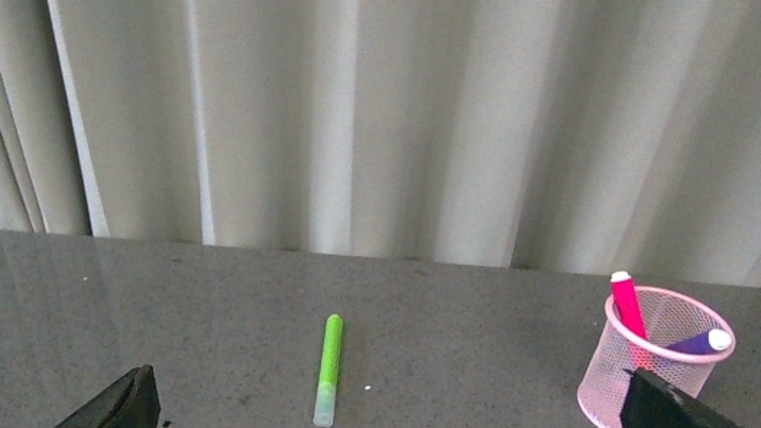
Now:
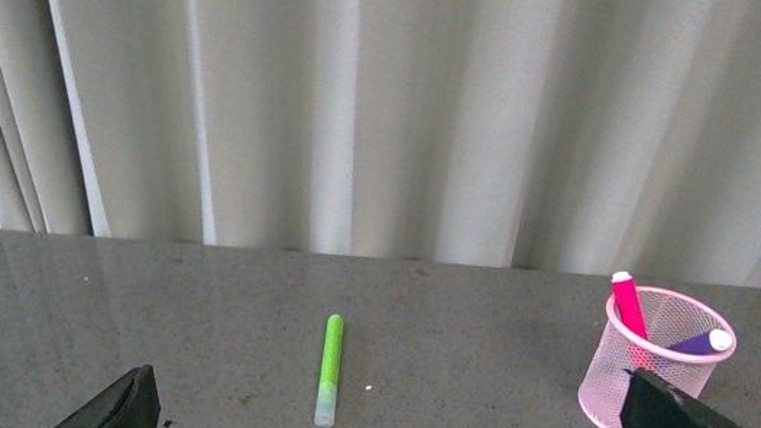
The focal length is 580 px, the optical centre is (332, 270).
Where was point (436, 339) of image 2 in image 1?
[435, 338]
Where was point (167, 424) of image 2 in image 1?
[166, 424]
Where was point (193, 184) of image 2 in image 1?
[192, 184]
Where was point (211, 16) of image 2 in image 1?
[210, 16]
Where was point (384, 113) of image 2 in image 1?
[382, 113]
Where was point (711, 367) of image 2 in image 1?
[710, 367]
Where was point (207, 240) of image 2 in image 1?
[206, 240]
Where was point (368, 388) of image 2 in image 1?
[367, 388]
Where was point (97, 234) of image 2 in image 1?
[96, 235]
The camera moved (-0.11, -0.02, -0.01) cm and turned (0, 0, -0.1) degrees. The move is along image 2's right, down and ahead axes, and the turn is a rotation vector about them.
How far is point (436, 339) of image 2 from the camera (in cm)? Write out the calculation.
Match in image 1: (435, 338)
Lens distortion: small
Corrected for the turn = (435, 338) rotated by (0, 0, 0.1) degrees = (435, 338)
Shift in x = 435 - 436 = -1 px, too small to triangulate
Depth ≈ 55.9 cm
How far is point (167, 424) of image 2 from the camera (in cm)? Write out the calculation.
Match in image 1: (166, 424)
Lens distortion: small
Corrected for the turn = (166, 424) rotated by (0, 0, 0.1) degrees = (166, 424)
Shift in x = 166 - 167 = -1 px, too small to triangulate
Depth ≈ 45.2 cm
